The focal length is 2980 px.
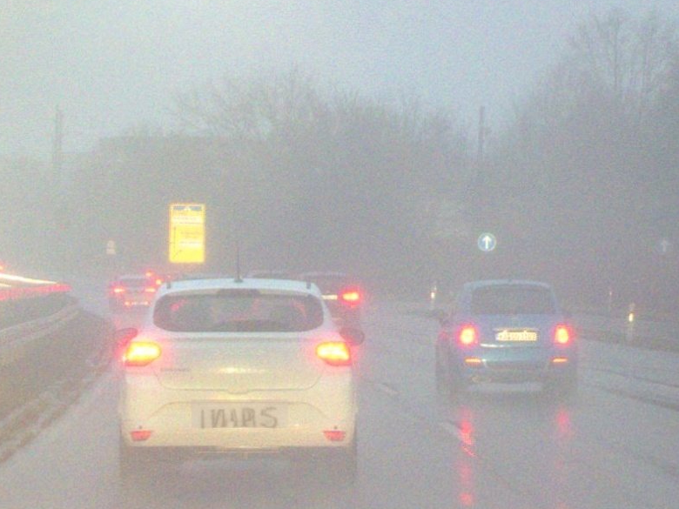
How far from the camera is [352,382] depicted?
20.3 meters

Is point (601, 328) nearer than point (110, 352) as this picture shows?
No

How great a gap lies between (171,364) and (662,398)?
16.9 metres

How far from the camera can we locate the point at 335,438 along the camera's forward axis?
20292 mm

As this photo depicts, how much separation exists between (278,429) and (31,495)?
1719 millimetres

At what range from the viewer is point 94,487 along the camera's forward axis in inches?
791

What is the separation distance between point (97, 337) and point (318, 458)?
5.61 ft

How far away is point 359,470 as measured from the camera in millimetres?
20267

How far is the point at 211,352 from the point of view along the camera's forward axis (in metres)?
20.2

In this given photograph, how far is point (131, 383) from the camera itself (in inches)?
794

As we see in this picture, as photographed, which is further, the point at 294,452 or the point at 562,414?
the point at 562,414

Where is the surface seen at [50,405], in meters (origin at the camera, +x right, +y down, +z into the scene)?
(-1.97, 1.02, 20.27)

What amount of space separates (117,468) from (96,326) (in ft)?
3.22

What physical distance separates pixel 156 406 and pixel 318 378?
1.12 m

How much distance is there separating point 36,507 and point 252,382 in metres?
1.68

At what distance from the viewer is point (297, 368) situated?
20246mm

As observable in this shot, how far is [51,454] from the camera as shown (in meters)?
20.1

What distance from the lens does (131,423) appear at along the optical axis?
20.2 m

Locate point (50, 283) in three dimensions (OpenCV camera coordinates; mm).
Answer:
(-1956, 193, 20174)

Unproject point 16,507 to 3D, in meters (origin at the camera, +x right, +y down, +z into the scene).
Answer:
(-2.18, 1.70, 20.12)

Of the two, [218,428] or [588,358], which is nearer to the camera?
[218,428]
